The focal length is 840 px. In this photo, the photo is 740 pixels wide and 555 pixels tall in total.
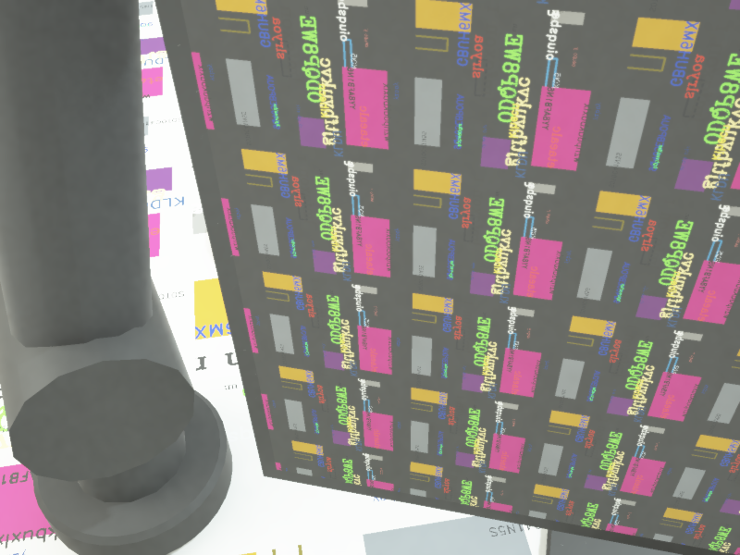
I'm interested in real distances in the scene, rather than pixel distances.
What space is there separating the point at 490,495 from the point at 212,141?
23.2 centimetres

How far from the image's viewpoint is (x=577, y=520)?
0.42 m

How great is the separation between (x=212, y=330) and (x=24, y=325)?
0.26 m

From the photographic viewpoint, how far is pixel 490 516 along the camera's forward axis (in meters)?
0.43

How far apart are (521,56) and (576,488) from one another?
233 millimetres

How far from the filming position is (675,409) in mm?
340

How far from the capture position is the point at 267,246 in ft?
1.06

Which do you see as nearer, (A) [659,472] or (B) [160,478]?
(A) [659,472]

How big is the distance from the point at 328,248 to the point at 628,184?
0.368 feet

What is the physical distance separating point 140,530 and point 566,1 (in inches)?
16.86

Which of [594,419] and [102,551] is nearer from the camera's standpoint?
[594,419]

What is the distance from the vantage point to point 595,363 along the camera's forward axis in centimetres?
33.1

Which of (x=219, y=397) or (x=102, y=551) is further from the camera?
(x=219, y=397)

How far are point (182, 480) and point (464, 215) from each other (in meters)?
0.34

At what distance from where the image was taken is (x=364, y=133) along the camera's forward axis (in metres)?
0.28

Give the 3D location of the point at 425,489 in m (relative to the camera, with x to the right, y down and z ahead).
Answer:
(0.029, 0.109, 0.429)

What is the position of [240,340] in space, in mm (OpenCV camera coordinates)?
(-58, 28, 374)

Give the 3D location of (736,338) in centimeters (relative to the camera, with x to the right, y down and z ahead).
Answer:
(13.3, 2.2, 30.4)

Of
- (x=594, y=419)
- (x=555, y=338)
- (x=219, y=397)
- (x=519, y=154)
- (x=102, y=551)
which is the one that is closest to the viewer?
(x=519, y=154)

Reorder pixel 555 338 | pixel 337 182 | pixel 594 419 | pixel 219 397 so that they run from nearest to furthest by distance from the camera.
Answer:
1. pixel 337 182
2. pixel 555 338
3. pixel 594 419
4. pixel 219 397

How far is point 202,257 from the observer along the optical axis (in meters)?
0.75

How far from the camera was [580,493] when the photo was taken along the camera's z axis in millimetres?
400

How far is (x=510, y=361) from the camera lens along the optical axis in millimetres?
342
